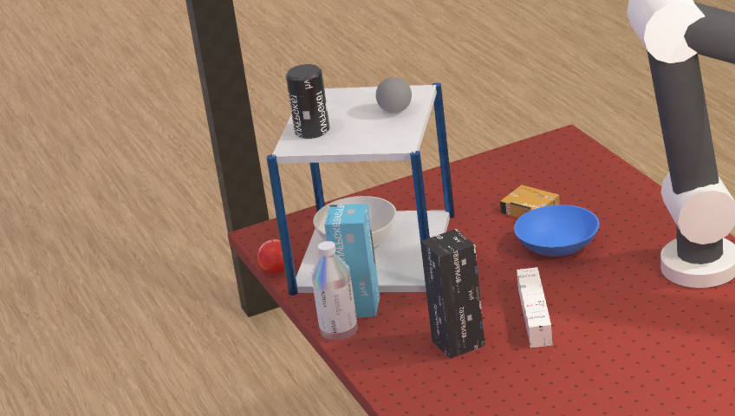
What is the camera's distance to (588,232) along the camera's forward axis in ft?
10.145

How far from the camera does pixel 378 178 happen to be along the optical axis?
5281 mm

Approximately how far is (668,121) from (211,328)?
2104mm

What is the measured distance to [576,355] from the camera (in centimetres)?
277.2

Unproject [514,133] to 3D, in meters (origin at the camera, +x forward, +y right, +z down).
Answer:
(5.450, 0.491, -0.250)

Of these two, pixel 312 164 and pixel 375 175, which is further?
pixel 375 175

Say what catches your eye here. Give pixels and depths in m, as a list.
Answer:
- box (355, 253): 2.890 m

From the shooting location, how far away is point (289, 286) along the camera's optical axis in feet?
9.988

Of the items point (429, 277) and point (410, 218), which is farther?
point (410, 218)

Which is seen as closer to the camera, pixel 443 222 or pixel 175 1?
pixel 443 222

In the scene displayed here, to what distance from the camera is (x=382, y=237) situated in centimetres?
310.1

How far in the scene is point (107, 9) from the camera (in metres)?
6.908

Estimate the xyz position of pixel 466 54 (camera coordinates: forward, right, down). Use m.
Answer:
(6.066, 0.369, -0.572)

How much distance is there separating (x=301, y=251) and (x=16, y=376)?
159.9 cm

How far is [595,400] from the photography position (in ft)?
8.708

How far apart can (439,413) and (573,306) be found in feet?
1.241

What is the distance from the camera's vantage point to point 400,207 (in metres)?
3.301

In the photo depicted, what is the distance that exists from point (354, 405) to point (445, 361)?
1425 mm
